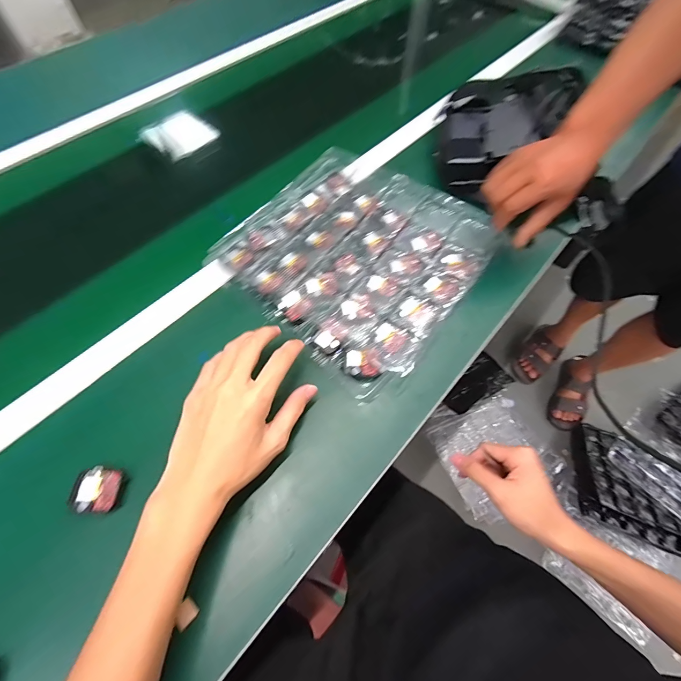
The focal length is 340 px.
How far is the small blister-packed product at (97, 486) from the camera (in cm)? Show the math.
Edges: (72, 490), (124, 490)
Real size ≈ 4.9 cm
Size in the image = 124 − 72 = 52 px
Depth = focal length × real size / size in the image = 340 × 4.9 / 52 = 32.0 cm
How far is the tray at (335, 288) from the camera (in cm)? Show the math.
Edges: (248, 217), (410, 372)
Real size ≈ 29.4 cm
Size in the image = √((410 − 248)² + (372 − 217)²) = 224 px
Depth = focal length × real size / size in the image = 340 × 29.4 / 224 = 44.6 cm
